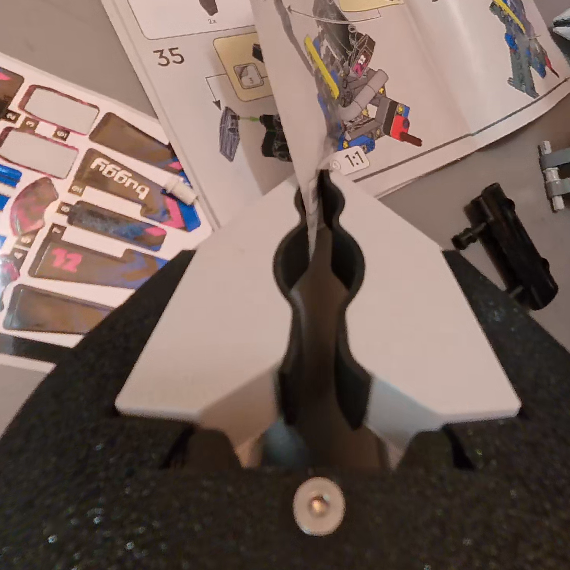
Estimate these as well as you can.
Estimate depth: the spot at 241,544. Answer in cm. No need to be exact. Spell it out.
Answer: five centimetres
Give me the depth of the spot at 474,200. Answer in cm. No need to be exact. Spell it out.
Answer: seventeen centimetres
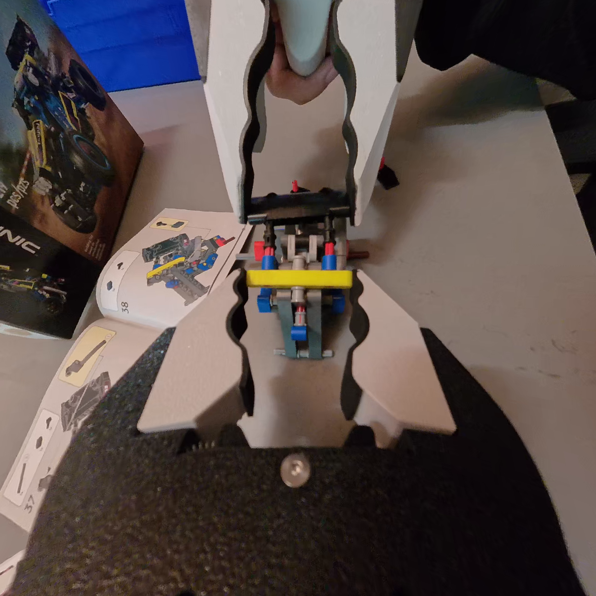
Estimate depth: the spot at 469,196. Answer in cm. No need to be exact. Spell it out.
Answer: twenty centimetres
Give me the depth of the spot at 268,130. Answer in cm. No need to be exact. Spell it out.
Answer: twenty-nine centimetres
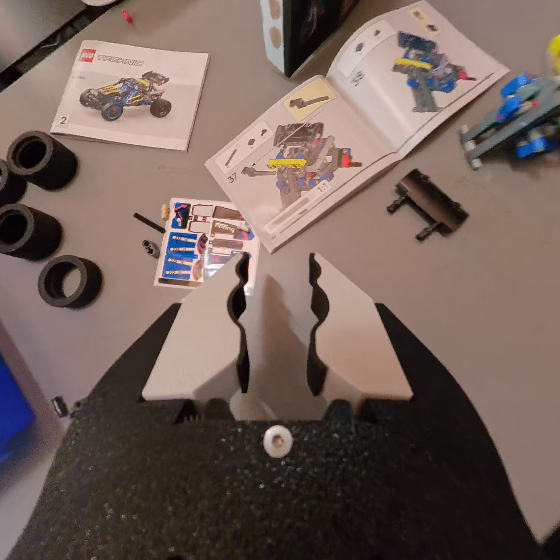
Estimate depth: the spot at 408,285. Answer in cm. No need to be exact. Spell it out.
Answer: eighteen centimetres
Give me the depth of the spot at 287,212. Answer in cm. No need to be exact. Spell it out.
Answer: nineteen centimetres
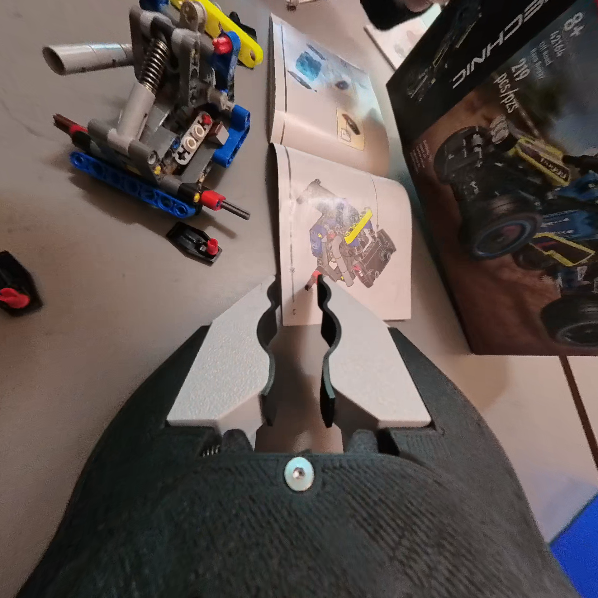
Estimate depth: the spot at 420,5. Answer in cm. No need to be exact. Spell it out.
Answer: twenty centimetres
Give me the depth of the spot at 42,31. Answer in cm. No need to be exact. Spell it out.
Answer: thirteen centimetres
